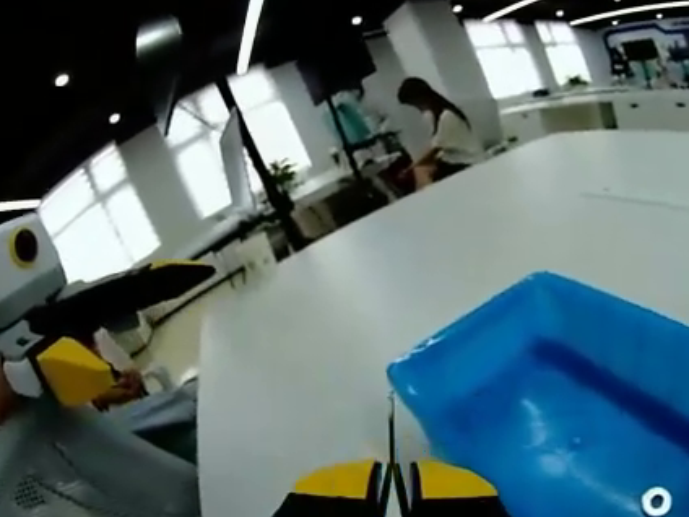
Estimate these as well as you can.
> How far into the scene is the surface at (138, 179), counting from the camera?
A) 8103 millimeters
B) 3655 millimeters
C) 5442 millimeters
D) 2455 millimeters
B
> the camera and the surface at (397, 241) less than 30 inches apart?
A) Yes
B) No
A
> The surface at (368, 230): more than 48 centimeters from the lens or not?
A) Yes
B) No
A
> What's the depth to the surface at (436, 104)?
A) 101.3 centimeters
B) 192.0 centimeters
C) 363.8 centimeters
B
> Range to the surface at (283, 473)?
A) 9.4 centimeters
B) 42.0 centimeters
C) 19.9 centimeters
C
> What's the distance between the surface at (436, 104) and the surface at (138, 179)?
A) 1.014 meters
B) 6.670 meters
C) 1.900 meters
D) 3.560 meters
D
